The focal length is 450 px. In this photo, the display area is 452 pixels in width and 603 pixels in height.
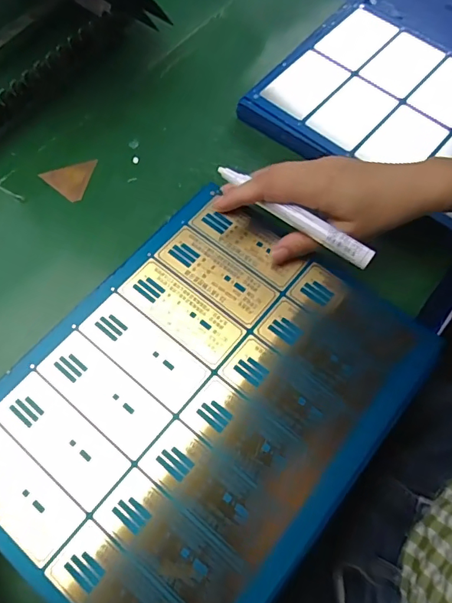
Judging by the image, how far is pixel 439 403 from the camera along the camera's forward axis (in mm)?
462

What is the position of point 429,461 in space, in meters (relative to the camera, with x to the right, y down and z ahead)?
(0.181, 0.144, 0.409)

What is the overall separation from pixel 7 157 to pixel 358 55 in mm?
396

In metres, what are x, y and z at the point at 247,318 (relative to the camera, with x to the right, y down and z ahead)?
(0.016, 0.014, 0.344)

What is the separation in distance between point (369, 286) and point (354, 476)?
0.149 metres

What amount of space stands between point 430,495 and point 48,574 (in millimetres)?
307

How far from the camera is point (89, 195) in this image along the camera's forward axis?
16.40 inches

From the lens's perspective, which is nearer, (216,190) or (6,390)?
(6,390)

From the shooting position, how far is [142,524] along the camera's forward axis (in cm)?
28.4

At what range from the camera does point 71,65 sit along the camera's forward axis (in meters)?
0.438

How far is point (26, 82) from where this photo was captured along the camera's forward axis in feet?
1.378

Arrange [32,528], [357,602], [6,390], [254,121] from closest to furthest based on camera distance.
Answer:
[32,528]
[6,390]
[357,602]
[254,121]

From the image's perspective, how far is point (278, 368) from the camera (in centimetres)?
32.9

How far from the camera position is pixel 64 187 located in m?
0.418

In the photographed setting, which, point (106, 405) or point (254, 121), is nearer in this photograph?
point (106, 405)

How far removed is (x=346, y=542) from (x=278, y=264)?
9.76 inches

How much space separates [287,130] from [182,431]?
0.969ft

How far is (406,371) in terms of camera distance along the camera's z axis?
330 mm

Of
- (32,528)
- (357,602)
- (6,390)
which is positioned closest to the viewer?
(32,528)

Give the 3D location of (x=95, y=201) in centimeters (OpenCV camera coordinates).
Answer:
(-12.2, -9.2, 41.7)

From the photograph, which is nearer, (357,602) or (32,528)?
(32,528)

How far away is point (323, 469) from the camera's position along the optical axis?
1.001ft

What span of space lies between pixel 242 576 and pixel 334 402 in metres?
0.127
